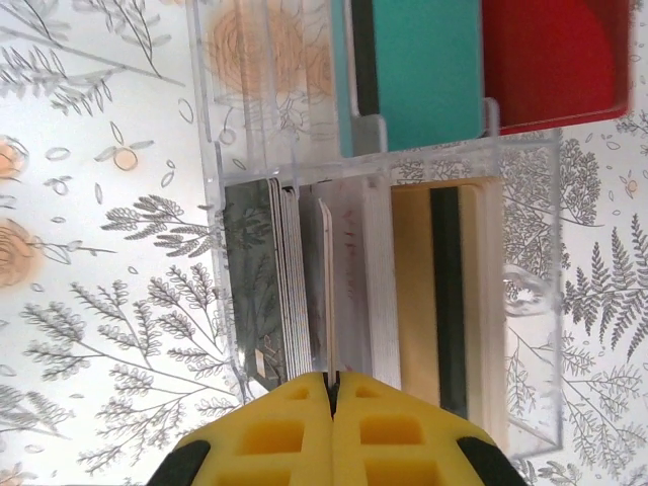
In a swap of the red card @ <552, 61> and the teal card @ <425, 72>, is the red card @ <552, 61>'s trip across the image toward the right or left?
Left
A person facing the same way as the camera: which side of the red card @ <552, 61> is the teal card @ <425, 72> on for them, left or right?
Left
